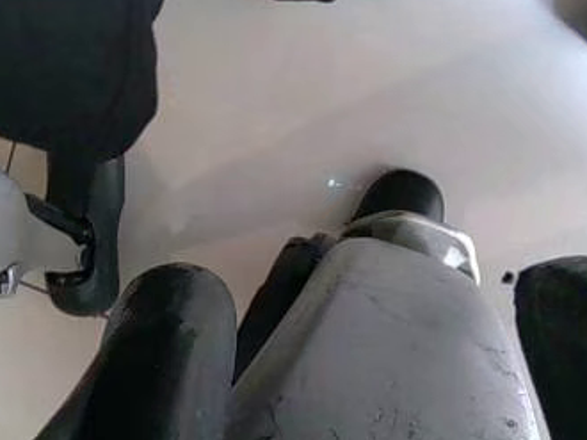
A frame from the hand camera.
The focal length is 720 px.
Estimate how far the spot at x=287, y=374 lies from the spot at x=420, y=113 in the physical scene.
0.441 meters.
How far does the spot at x=356, y=405 lie from the point of view of this shot?
0.123 meters.
Which is the more faraway one, the spot at x=568, y=11 or the spot at x=287, y=374?
The spot at x=568, y=11.
Tell me how far into the scene the spot at x=310, y=403 sits, measured from the camera.
0.121 meters.
the depth at the spot at x=420, y=113?
0.546 meters.
Is the spot at x=555, y=264 less than 0.04 meters out from the lens? Return a boolean.
False
From this vantage point, how far off is the spot at x=529, y=15?
0.523 meters.
